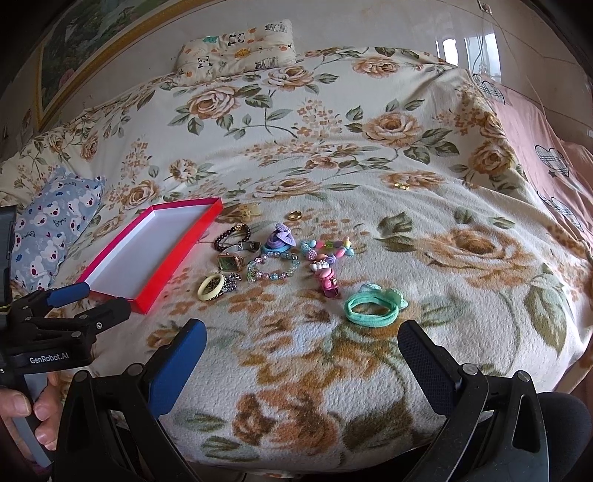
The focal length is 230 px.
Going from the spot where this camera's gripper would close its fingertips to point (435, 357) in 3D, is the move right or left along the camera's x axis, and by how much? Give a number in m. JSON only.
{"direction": "right", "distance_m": 0.051}

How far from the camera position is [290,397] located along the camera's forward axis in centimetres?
14.7

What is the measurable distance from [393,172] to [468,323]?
1.391 ft

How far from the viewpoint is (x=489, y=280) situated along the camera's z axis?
18.4cm

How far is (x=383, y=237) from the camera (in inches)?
11.45

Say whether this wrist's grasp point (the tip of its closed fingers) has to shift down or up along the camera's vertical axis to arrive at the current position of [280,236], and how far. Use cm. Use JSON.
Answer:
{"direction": "up", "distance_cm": 6.0}

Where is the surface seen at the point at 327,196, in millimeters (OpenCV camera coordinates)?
(48, -105, 408)

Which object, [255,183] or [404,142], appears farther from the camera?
[404,142]

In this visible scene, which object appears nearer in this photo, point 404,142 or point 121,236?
point 121,236

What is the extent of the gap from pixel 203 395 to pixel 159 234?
14.43 inches

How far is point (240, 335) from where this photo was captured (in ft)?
0.629

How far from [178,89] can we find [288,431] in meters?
0.920

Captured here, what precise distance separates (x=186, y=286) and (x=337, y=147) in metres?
0.564

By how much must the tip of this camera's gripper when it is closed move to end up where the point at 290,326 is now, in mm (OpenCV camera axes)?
(-10, 26, 63)

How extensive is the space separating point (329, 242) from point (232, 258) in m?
0.126

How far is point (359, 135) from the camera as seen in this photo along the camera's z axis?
611mm

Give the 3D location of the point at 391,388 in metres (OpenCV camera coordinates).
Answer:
(0.067, 0.099, 0.138)

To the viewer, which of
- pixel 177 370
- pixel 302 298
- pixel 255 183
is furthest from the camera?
pixel 255 183

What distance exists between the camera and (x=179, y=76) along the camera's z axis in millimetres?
549

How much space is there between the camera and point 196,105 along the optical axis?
0.573 m

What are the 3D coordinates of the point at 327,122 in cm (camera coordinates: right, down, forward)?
(8.1, -40.4, 61.4)

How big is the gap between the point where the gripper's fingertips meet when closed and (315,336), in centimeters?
6.1

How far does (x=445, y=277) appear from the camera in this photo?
20.3 centimetres

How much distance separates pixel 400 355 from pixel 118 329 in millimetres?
333

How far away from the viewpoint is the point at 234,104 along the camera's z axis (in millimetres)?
590

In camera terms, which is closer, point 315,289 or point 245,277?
point 315,289

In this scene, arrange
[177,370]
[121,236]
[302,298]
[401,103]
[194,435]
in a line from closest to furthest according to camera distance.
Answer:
[177,370], [194,435], [302,298], [121,236], [401,103]
